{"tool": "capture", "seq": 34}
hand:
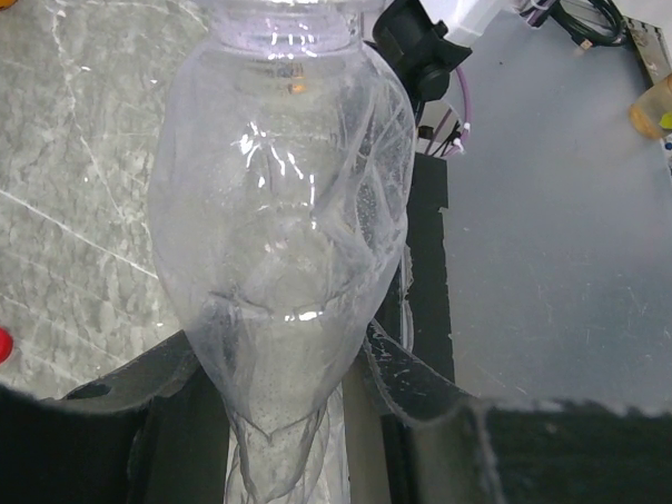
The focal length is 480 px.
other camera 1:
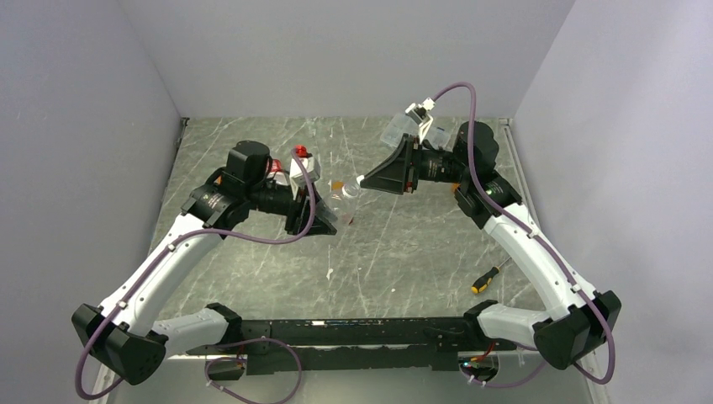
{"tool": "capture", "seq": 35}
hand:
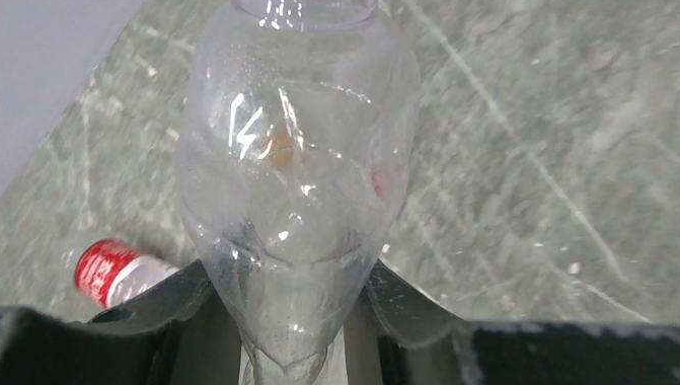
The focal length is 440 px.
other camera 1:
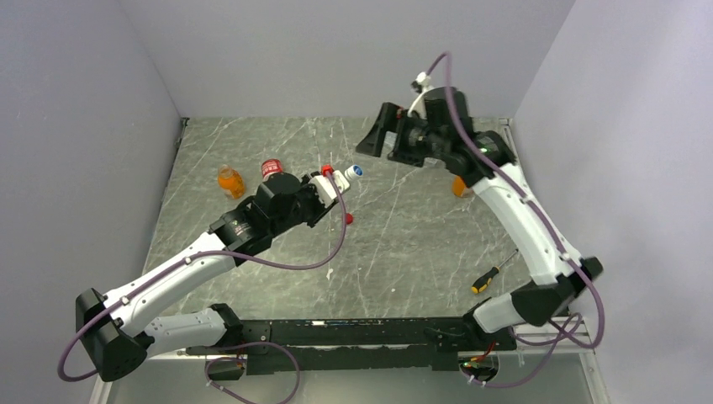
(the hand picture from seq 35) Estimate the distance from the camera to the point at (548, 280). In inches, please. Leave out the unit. 13.2
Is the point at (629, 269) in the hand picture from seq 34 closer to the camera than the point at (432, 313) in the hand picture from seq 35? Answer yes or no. No.
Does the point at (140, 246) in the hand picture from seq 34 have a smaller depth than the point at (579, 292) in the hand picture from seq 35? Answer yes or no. No.
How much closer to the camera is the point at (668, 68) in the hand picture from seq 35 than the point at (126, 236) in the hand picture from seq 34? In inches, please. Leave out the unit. 3.4
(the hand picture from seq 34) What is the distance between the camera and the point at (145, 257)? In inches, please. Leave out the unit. 16.8
